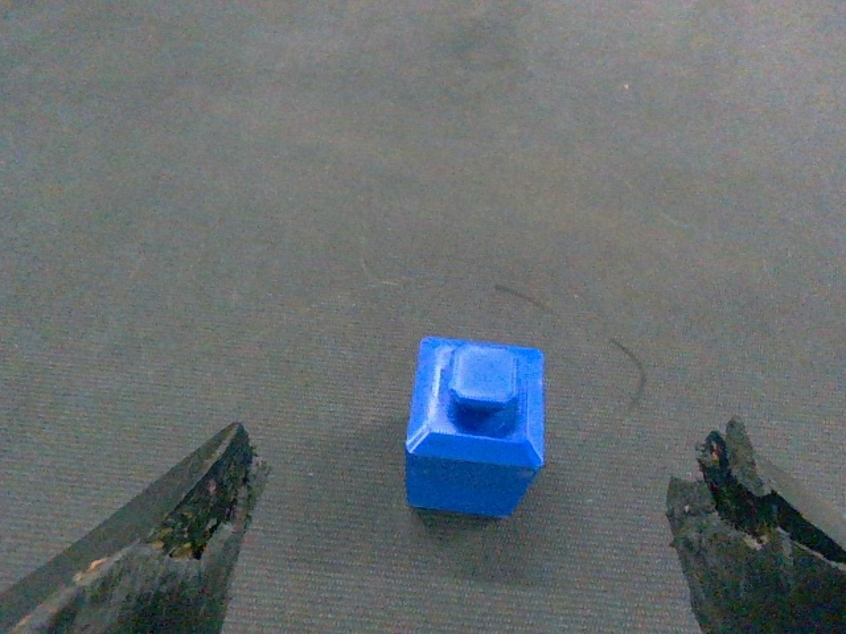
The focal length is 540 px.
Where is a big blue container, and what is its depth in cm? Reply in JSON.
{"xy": [473, 441], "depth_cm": 17.2}
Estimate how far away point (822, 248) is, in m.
0.340
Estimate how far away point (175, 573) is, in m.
0.072
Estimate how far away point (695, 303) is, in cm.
30.7
